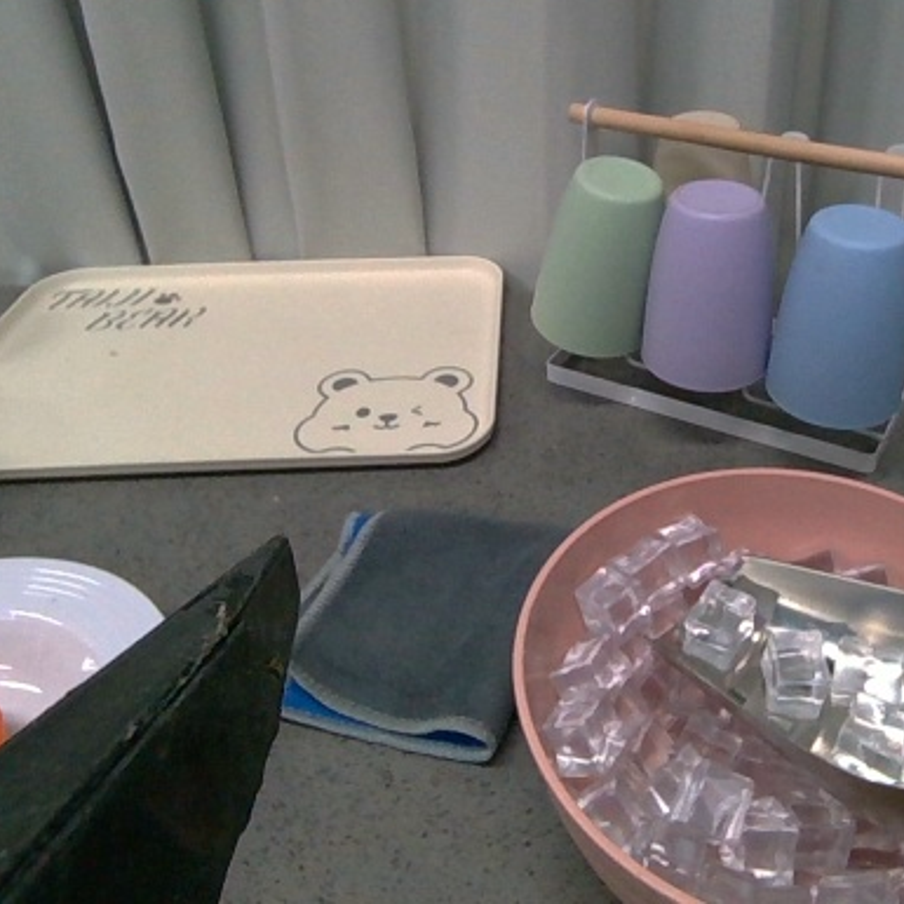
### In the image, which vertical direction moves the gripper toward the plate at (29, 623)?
down

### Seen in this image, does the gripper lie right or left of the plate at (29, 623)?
right

